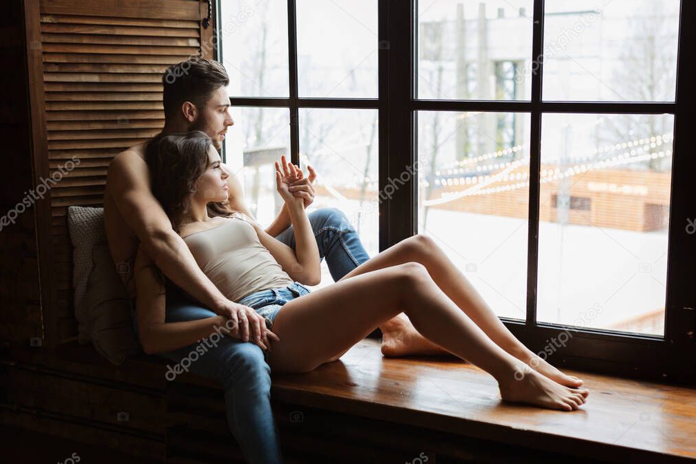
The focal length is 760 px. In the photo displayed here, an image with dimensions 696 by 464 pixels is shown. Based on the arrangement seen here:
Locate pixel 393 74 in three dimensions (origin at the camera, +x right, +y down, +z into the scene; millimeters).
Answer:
(145, -506, 2441)

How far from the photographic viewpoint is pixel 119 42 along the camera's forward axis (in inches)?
99.1

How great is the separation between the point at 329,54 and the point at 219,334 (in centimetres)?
103

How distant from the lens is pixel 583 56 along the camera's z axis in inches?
85.5

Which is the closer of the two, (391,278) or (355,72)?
(391,278)

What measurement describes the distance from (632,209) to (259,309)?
1.10 metres

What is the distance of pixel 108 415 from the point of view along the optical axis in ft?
8.39

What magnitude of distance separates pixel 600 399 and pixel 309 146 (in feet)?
4.13

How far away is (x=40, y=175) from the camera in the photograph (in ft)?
7.94

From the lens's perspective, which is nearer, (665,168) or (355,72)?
(665,168)

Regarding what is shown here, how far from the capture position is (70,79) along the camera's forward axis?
8.04ft

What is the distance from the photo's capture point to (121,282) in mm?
2475

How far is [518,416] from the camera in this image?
1907 millimetres

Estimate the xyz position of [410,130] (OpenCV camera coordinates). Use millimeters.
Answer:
(201, -325, 2451)

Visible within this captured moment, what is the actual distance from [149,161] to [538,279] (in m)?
1.25

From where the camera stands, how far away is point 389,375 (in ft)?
7.30

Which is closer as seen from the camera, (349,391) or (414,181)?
(349,391)

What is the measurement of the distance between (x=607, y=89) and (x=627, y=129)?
0.42 feet

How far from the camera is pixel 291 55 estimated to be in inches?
102

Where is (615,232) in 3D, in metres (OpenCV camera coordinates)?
(0.77, 0.00, 2.20)

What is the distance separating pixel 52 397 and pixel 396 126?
1.50 metres
